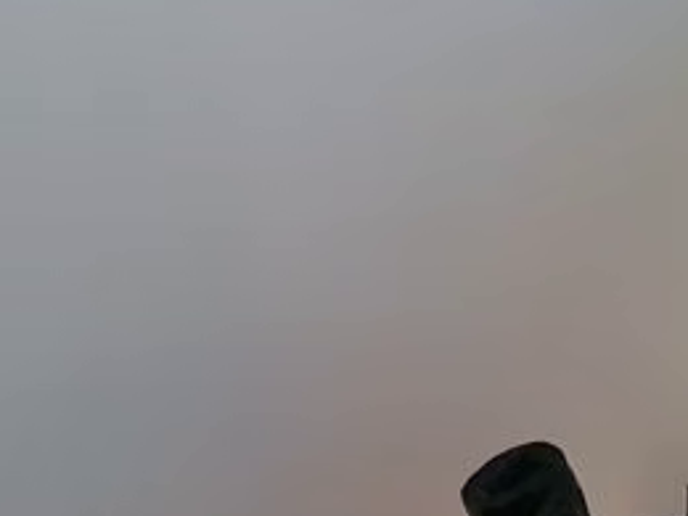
1. I'd like the distance from the camera to pixel <385, 387>.
(1) 34.8 cm (2) 53.9 cm
(2)
2. What is the distance between the camera and pixel <152, 414>?
(1) 49.9 cm (2) 76.7 cm
(1)
3. need distance pixel <239, 35> to pixel <347, 342>
(1) 15.4 cm (2) 8.9 cm (3) 26.5 cm
(1)
4. What is the depth value of pixel <239, 35>?
(1) 30.1 cm (2) 83.6 cm (3) 18.1 cm (4) 50.2 cm
(4)
